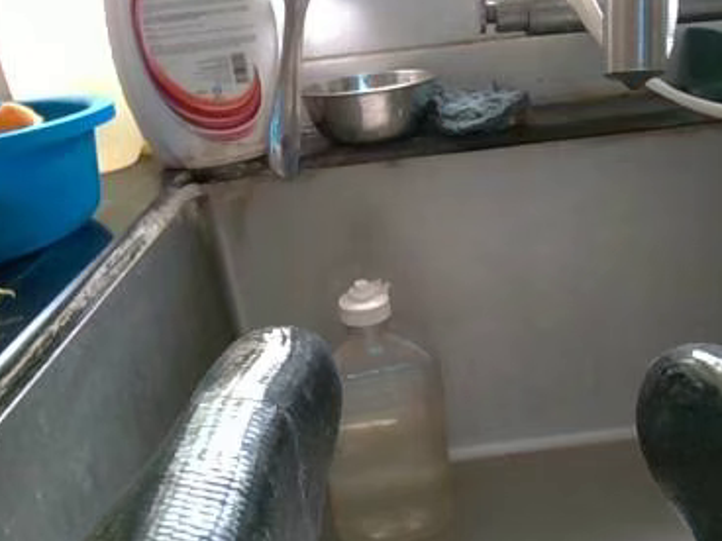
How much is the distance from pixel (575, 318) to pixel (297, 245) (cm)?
19.5
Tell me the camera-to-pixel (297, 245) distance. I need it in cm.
51.7
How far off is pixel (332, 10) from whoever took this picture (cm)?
51.2
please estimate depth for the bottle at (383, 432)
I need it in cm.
48.1
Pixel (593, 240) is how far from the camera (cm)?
51.0
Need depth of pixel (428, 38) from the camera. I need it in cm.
51.2
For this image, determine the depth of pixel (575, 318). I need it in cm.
52.9
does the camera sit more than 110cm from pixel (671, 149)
No
